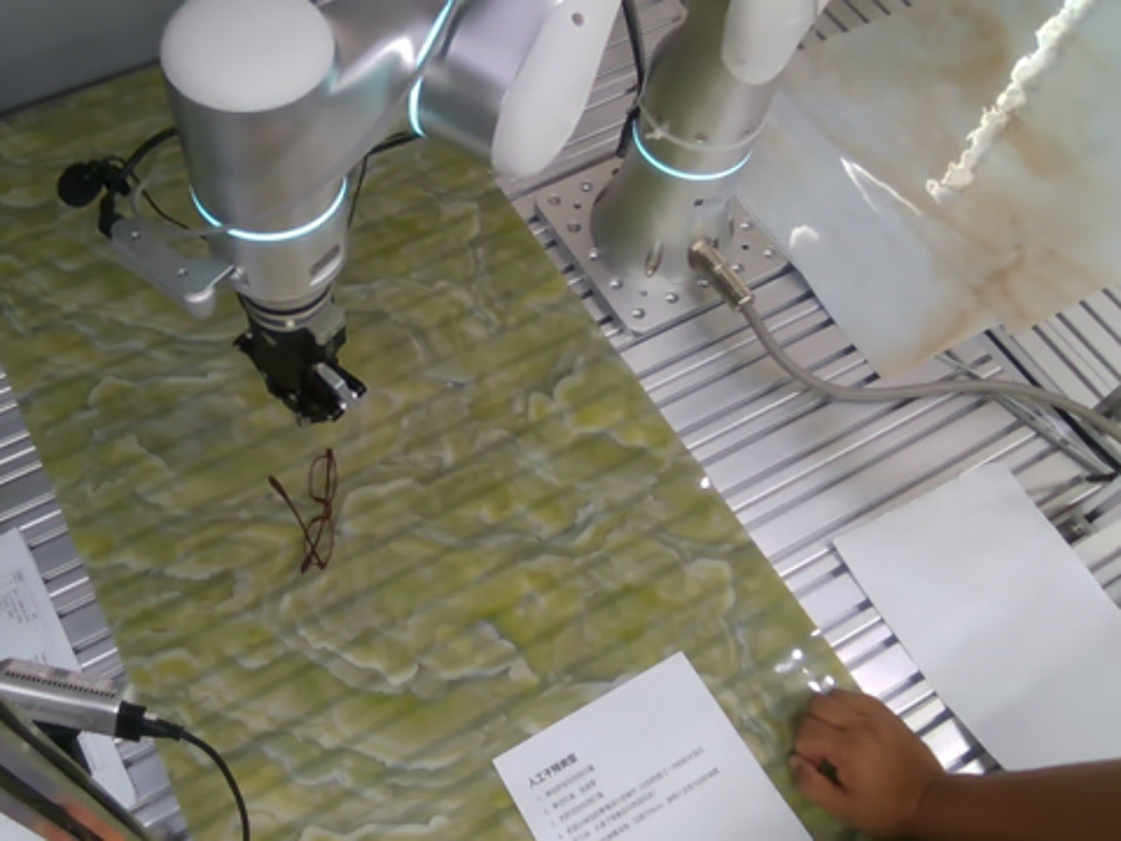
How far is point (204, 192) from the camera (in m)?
0.668
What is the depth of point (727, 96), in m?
0.994
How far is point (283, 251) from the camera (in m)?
0.703
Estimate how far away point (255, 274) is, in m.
0.720
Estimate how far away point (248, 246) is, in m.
0.694
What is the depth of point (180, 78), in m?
0.583
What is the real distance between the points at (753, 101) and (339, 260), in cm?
48.5
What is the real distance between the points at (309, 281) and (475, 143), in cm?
15.4
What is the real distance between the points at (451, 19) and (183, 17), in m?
0.165
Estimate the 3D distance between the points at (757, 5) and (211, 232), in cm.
50.0
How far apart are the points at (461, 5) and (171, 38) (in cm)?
18.0
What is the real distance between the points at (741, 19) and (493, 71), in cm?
37.3
